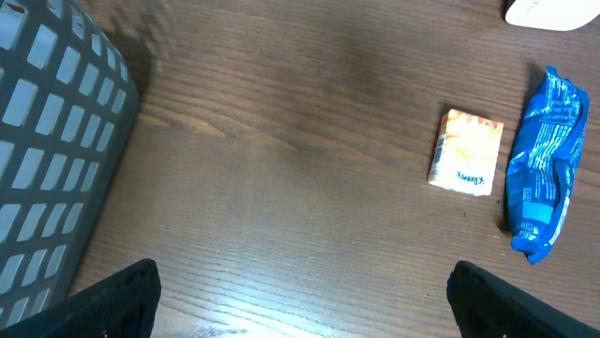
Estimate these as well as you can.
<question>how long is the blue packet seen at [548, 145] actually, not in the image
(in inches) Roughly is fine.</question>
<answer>about 7 in</answer>
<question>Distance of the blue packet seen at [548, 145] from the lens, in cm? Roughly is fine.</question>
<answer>about 30 cm</answer>
